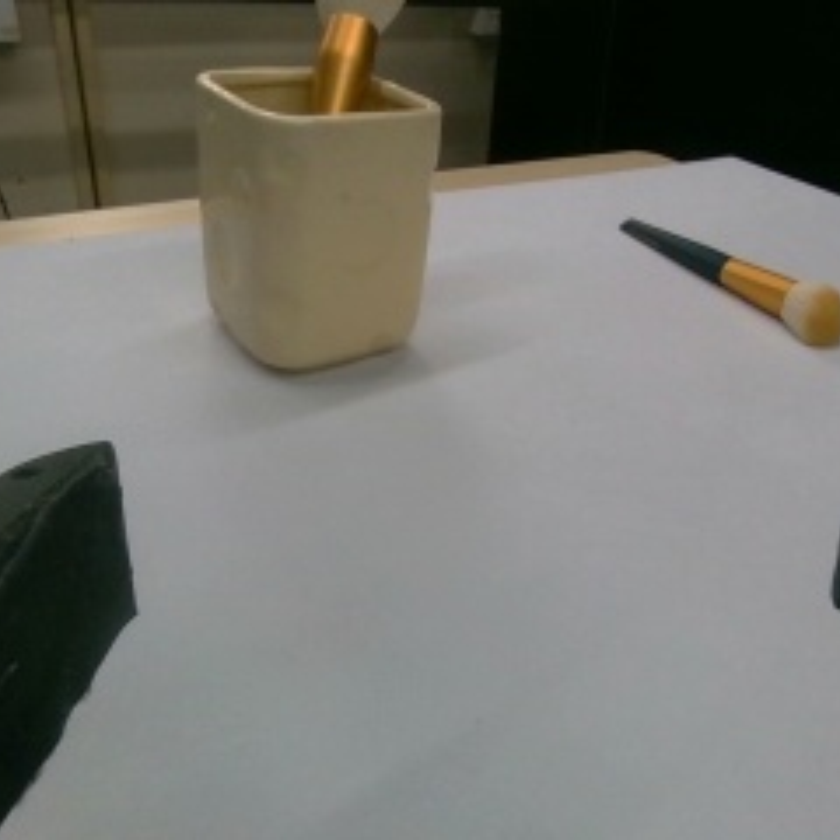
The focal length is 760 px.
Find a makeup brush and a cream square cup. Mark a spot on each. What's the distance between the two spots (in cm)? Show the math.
Makeup brush: pixel (344, 57), depth ≈ 31.8 cm
Cream square cup: pixel (316, 215), depth ≈ 28.7 cm
Difference across the image ≈ 7.5 cm
Depth difference = 31.8 - 28.7 = 3.1 cm
Distance = sqrt(difference across the image^2 + depth difference^2) = sqrt(7.5^2 + 3.1^2) = 8.1 cm
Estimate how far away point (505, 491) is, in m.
0.28
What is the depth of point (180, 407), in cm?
30.4
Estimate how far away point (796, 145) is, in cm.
112.2
